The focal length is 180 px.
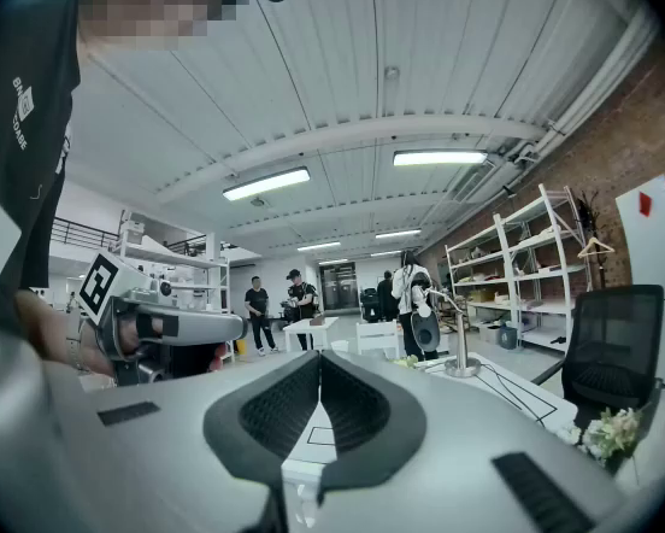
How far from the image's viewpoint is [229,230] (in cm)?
393.3

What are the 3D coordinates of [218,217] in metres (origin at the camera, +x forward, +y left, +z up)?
(3.345, 2.393, 1.031)

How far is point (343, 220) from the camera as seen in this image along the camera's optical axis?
427.2 centimetres

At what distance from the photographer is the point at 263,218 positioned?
3800mm

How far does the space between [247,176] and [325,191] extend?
1.33 meters

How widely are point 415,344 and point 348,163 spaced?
2510mm

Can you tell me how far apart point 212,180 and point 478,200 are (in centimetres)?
459.4

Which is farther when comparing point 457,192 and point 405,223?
point 405,223

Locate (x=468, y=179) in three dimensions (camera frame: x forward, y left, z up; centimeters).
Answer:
(251.1, -231.3, 146.4)

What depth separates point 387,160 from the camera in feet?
7.70

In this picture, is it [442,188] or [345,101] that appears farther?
[442,188]

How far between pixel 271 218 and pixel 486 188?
4252 millimetres

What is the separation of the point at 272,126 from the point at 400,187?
95.08 inches

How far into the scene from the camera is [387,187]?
10.081 feet

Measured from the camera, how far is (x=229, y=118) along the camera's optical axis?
4.364ft

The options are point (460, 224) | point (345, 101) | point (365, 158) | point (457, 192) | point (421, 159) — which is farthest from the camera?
point (460, 224)

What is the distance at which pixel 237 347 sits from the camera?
3472 millimetres

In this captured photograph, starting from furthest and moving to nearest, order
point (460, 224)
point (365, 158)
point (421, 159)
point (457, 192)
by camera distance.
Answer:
1. point (460, 224)
2. point (457, 192)
3. point (365, 158)
4. point (421, 159)

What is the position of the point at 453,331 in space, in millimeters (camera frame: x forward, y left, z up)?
(3444, -2634, -1398)

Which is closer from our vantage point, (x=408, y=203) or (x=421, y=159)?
(x=421, y=159)

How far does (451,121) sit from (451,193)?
2.02 metres

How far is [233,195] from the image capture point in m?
2.11

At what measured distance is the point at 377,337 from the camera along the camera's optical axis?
156.9cm
